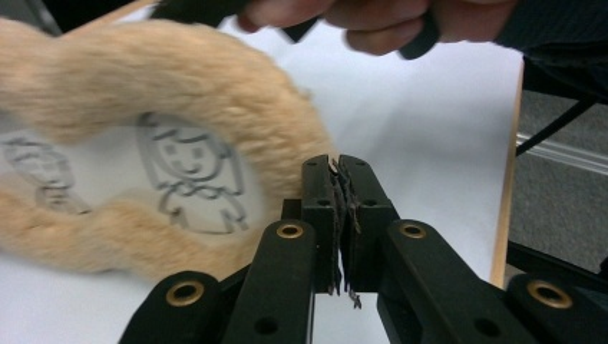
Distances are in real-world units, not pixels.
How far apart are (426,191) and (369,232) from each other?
0.143 metres

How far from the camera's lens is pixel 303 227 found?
0.239ft

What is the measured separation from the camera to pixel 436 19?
0.163 m

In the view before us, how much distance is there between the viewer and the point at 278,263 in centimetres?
6.2

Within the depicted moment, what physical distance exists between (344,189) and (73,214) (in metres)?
0.154

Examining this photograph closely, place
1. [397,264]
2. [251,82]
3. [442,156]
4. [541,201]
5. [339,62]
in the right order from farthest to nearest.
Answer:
[541,201], [339,62], [442,156], [251,82], [397,264]

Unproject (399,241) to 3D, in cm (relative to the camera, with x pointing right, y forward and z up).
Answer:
(2.1, 6.7, -1.5)

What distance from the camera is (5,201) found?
0.539 ft

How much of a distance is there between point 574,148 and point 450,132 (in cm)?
121.5

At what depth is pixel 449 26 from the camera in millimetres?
165

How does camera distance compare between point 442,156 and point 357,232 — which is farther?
point 442,156

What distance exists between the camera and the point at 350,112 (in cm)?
26.6

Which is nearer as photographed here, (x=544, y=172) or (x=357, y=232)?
(x=357, y=232)

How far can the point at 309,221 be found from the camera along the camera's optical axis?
79 mm

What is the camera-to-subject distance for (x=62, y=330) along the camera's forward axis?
0.525 feet

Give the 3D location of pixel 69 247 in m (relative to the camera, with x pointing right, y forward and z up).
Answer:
(-0.127, 0.167, -0.041)

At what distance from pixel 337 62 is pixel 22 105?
265 millimetres

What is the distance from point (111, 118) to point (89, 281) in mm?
108

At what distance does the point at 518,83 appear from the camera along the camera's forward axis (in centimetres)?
27.9

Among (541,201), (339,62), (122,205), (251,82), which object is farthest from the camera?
(541,201)

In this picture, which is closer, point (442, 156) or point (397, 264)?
point (397, 264)

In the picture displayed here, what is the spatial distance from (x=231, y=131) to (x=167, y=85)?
28mm

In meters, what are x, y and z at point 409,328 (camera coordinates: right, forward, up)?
(0.022, 0.064, -0.033)
